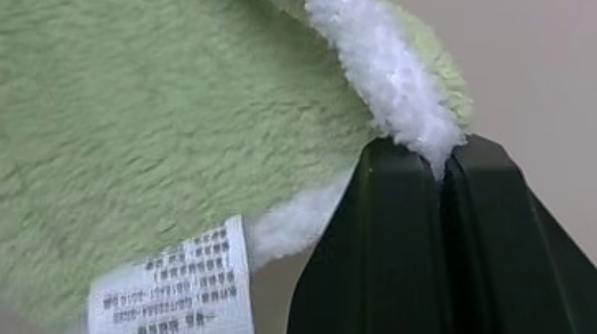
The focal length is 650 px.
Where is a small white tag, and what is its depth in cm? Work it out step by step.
Location: (168, 313)
Edges: (87, 319), (249, 285)
Size in pixels = sqrt((249 - 87)^2 + (319 - 285)^2) = 166 px
Actual size: about 2.6 cm
Depth = focal length * actual size / size in pixels = 650 * 2.6 / 166 = 10.2 cm
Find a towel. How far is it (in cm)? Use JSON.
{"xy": [117, 43], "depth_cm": 10.7}
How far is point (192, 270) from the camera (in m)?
0.097
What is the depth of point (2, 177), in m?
0.102
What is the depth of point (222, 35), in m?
0.107
